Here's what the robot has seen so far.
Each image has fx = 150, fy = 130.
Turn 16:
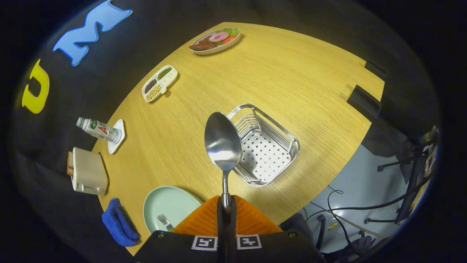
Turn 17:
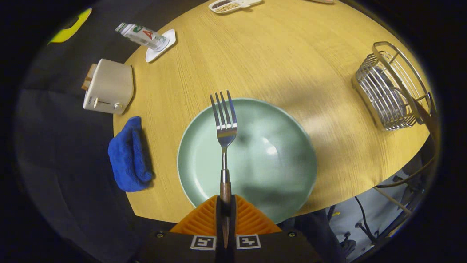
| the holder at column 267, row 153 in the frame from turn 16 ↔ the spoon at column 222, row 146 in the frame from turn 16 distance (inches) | 5.2 |
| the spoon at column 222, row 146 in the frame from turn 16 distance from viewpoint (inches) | 5.5 |
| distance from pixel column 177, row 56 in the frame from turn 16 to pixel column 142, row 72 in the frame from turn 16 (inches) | 8.1 |
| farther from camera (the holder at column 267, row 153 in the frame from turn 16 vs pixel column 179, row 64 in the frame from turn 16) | pixel column 179, row 64 in the frame from turn 16 |
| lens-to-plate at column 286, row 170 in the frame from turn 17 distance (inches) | 6.8 |
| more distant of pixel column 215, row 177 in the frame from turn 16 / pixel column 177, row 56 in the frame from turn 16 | pixel column 177, row 56 in the frame from turn 16 |
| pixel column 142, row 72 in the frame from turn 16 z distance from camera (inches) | 22.7 |
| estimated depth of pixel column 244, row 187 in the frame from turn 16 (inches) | 9.5 |
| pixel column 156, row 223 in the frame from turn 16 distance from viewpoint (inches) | 9.7 |
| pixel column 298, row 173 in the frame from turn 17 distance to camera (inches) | 6.3 |
